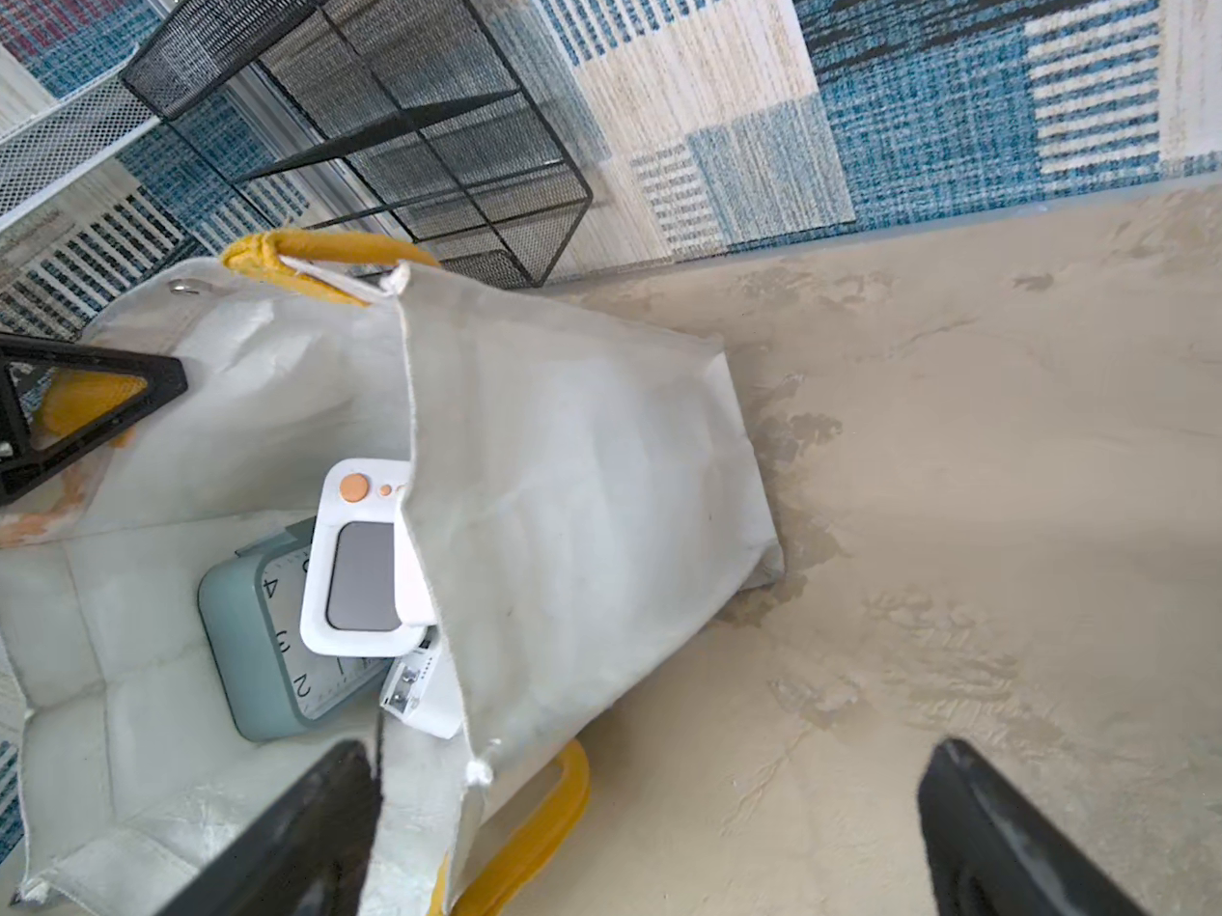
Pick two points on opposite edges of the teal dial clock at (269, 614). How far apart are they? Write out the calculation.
Real span ≈ 9.9 cm
Opposite edges: (236, 552), (324, 719)
Span in the image = √((324 − 236)² + (719 − 552)²) = 189 px
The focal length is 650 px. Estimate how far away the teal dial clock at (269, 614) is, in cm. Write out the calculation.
Depth = focal length × real span / span in the image = 650 × 9.9 / 189 = 34.0 cm
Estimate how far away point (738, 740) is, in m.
0.33
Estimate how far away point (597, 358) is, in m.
0.28
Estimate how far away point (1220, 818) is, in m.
0.23
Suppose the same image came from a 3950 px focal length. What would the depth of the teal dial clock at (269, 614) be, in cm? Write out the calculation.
Depth = focal length × real span / span in the image = 3950 × 9.9 / 189 = 206.9 cm
